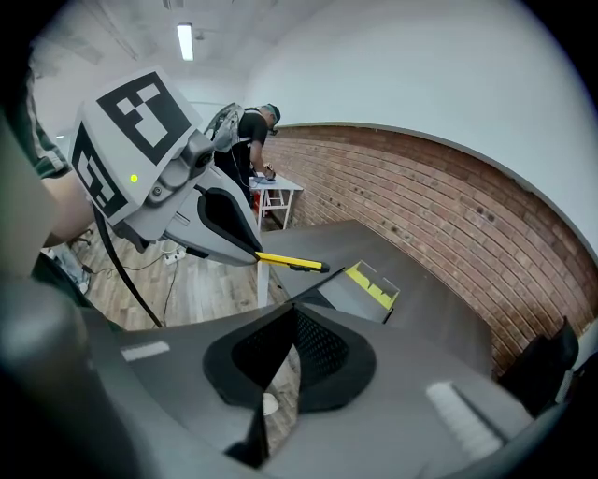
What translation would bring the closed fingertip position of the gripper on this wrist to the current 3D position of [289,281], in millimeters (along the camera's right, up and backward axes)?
(-18, -98, -348)

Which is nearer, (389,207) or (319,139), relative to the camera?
(389,207)

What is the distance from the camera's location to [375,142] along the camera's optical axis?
80.3cm

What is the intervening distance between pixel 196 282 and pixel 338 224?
129.4cm

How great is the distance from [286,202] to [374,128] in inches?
45.16

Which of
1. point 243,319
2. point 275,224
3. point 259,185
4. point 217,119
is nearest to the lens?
point 243,319

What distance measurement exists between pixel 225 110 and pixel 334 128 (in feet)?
2.922

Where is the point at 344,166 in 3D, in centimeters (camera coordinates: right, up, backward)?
(39.0, 56.7, -106.0)

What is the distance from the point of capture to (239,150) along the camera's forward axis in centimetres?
91.9

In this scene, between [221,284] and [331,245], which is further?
[221,284]

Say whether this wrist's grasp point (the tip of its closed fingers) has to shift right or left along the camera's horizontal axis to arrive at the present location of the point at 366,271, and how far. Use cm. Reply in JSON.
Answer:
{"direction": "right", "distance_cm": 28.9}

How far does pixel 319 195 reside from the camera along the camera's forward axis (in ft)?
4.452

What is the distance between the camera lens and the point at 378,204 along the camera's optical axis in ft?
2.888

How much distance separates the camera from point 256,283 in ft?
4.063

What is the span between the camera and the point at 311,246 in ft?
2.141

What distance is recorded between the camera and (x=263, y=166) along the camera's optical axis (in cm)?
112.2

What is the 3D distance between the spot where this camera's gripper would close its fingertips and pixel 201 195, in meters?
0.118

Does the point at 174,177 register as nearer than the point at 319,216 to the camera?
Yes

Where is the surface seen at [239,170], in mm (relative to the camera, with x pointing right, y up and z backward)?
(-446, 507, -1013)

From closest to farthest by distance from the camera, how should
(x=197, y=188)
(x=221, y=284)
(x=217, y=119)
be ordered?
(x=197, y=188)
(x=217, y=119)
(x=221, y=284)

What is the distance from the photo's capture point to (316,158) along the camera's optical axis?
1.306m

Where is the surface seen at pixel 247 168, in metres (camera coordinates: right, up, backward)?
(-0.400, 0.539, -1.053)

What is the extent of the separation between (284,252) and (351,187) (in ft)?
2.634

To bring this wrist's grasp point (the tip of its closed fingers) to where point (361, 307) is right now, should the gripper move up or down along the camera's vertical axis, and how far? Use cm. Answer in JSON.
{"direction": "down", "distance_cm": 14.7}

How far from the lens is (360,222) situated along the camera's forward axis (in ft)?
3.363

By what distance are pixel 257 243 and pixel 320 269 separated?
8.1 cm
